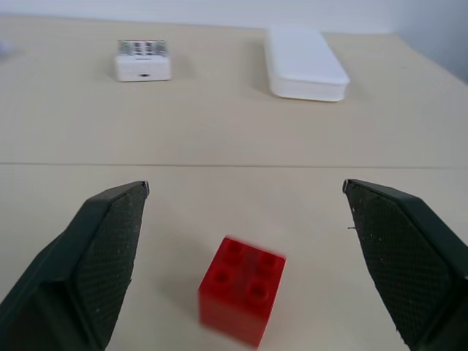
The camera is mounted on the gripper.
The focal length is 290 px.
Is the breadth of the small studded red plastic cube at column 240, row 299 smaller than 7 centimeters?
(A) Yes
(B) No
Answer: (A) Yes
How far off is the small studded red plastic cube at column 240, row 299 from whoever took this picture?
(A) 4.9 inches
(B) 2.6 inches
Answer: (A) 4.9 inches
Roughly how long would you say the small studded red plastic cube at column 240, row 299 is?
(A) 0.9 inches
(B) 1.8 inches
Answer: (B) 1.8 inches
